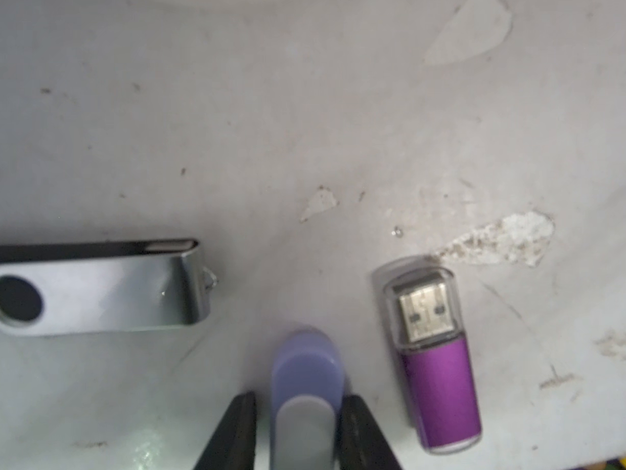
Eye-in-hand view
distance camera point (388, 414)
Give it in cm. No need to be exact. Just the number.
10

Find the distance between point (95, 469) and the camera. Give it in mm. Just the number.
102

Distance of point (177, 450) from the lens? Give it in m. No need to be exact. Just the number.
0.10

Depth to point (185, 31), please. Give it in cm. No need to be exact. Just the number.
7

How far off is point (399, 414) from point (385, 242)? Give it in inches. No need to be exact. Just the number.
2

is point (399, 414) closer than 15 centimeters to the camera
yes

